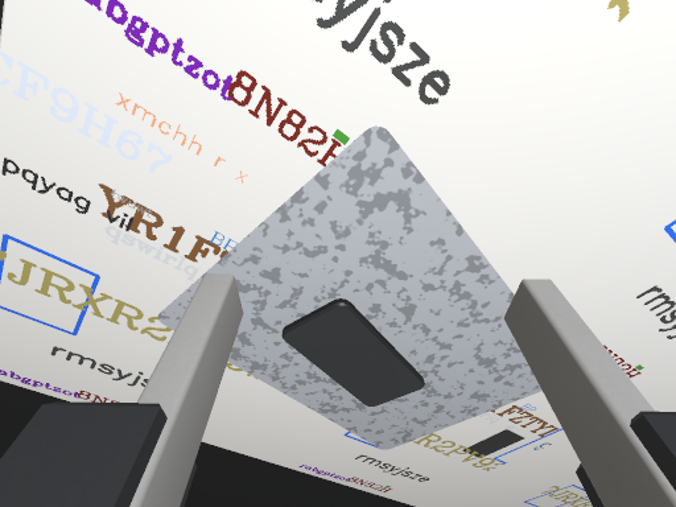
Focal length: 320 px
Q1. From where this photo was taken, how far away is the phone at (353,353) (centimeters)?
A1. Approximately 28.4 centimeters.

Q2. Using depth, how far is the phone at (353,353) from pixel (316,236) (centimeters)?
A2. I'd say 12.1 centimeters.

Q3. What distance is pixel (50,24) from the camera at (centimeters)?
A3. It's about 15.4 centimeters away.

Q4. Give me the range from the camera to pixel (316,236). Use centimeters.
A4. It's about 22.4 centimeters away.

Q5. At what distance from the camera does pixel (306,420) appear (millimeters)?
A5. The depth is 368 millimeters.

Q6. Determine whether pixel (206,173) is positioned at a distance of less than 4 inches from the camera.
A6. No.

